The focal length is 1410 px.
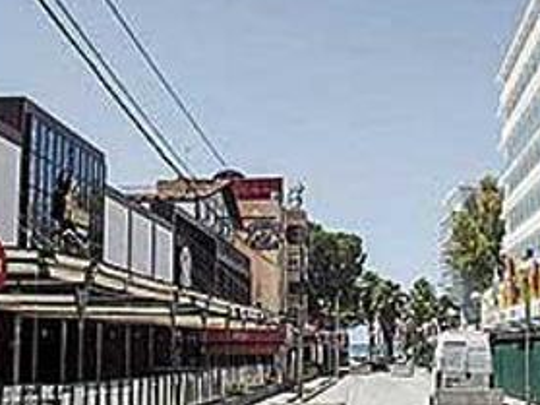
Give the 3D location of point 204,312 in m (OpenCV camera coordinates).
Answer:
(-1.89, 3.21, 41.61)

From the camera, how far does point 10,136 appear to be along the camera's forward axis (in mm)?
39305

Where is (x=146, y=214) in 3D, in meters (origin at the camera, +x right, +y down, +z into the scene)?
(-5.23, 0.48, 60.79)

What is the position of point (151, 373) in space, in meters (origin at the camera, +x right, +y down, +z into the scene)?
(-2.72, 3.96, 33.39)

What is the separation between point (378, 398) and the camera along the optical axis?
62.1 meters

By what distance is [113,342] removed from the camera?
49247 mm

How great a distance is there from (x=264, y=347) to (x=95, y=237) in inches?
1125

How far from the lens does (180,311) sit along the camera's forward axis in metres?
39.3

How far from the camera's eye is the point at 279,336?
77987 millimetres

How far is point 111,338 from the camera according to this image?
49026 millimetres

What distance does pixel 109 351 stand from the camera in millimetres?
47871

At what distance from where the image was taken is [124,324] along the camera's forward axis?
4627 cm

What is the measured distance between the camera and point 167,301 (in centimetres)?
3164

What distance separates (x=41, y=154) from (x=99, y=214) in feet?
25.2
